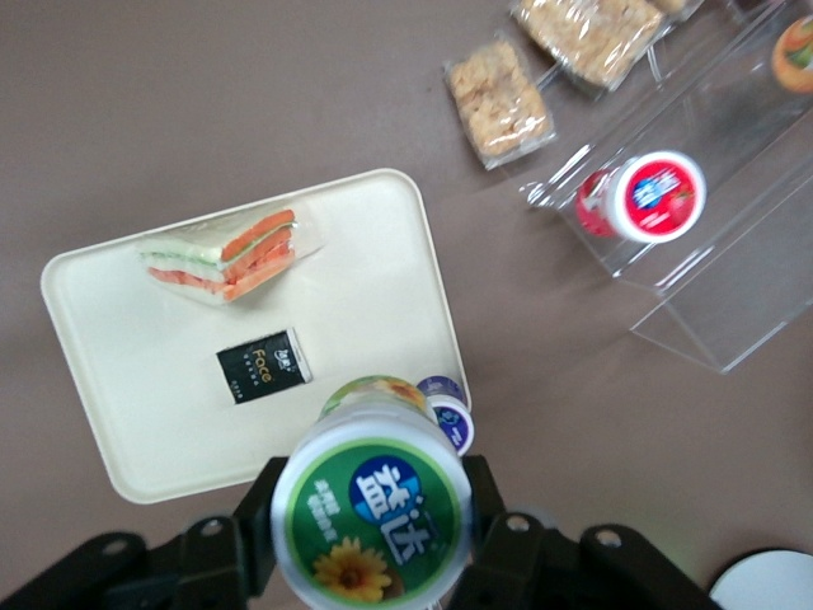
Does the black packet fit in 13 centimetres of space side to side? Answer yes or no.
yes
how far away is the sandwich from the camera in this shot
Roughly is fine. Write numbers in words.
thirty-eight centimetres
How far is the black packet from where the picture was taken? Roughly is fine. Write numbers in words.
forty-six centimetres
